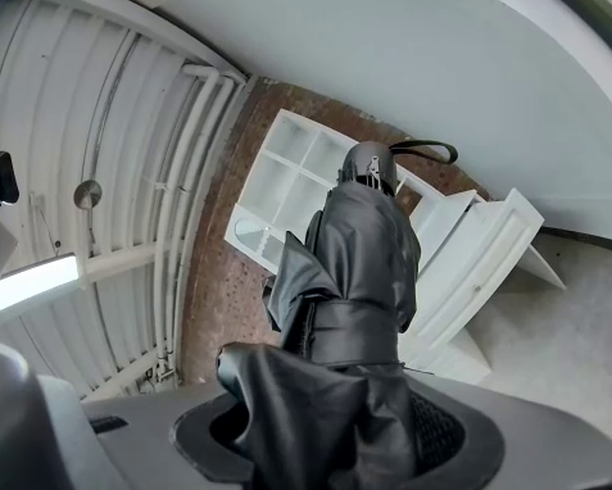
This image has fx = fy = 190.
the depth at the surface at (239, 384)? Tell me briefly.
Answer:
The surface at (239, 384) has a depth from the camera of 6.5 centimeters.
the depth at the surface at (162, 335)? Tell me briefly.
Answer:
The surface at (162, 335) has a depth from the camera of 219.2 centimeters.
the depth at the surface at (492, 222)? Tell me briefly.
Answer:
The surface at (492, 222) has a depth from the camera of 42.1 centimeters.
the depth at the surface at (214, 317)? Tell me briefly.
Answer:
The surface at (214, 317) has a depth from the camera of 228.6 centimeters.
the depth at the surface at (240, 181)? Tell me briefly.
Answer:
The surface at (240, 181) has a depth from the camera of 181.1 centimeters.
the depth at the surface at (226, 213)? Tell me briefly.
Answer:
The surface at (226, 213) has a depth from the camera of 192.7 centimeters.
